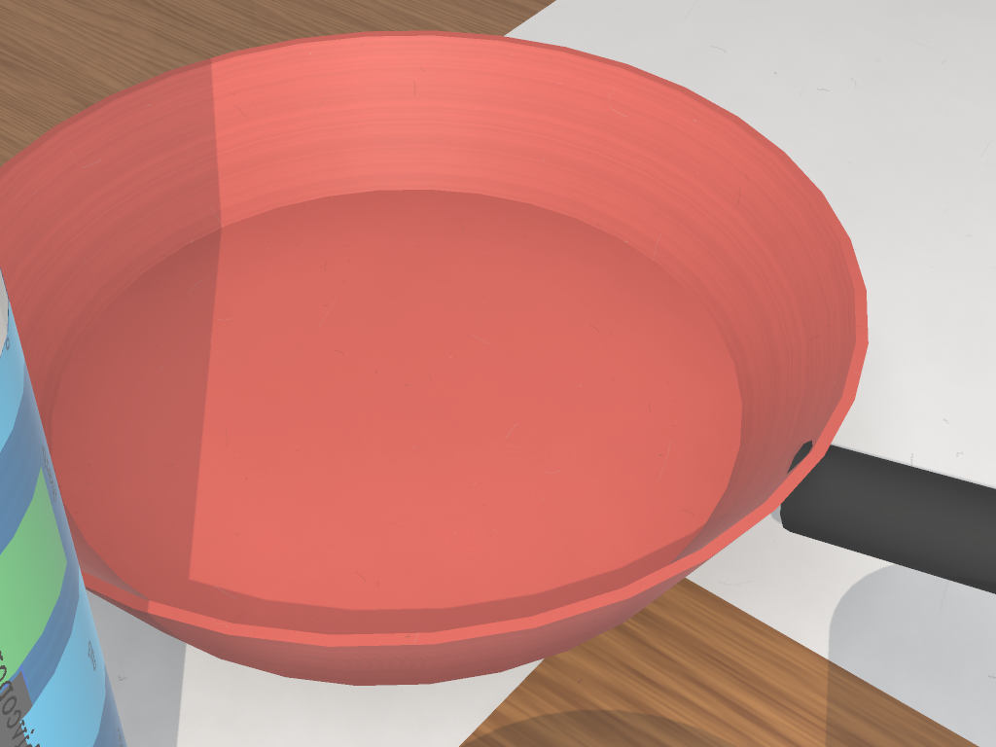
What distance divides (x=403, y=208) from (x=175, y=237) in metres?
0.070

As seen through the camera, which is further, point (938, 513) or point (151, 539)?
point (151, 539)

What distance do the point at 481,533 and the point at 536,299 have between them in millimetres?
92

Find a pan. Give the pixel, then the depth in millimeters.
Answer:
(440, 353), 449 millimeters

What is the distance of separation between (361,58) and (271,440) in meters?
0.138

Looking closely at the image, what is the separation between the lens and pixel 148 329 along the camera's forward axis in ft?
1.500

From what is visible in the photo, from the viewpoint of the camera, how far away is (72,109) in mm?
1756

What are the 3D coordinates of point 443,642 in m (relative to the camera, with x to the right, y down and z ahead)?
(-0.011, 0.054, 0.323)

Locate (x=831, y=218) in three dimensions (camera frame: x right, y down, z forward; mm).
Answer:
(89, -41, 428)

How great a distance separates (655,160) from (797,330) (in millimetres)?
83

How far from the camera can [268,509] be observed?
40.6 centimetres

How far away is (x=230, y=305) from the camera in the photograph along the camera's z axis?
1.525 ft

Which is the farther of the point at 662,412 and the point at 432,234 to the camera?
the point at 432,234

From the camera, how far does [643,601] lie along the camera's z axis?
14.05 inches

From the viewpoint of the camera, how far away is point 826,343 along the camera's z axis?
40.5cm

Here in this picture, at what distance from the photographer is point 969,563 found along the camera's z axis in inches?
13.43

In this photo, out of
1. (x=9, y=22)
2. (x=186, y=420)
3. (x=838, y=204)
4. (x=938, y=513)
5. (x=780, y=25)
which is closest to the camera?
(x=938, y=513)

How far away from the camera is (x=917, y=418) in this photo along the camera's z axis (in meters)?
0.437
